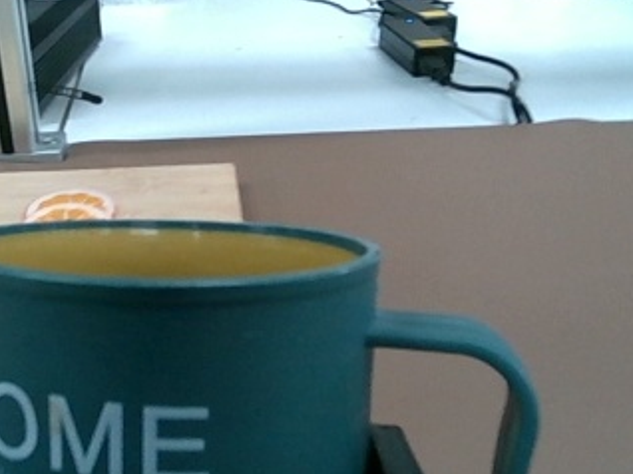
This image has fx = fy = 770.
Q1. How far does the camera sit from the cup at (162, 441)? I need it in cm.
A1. 10.7 cm

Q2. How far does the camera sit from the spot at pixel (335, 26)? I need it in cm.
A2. 95.1 cm

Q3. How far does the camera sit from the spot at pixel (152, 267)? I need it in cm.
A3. 16.0 cm

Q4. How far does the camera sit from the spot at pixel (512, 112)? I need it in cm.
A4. 71.6 cm

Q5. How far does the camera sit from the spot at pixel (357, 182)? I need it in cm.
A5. 56.3 cm

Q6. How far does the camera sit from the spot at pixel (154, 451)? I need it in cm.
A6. 10.7 cm

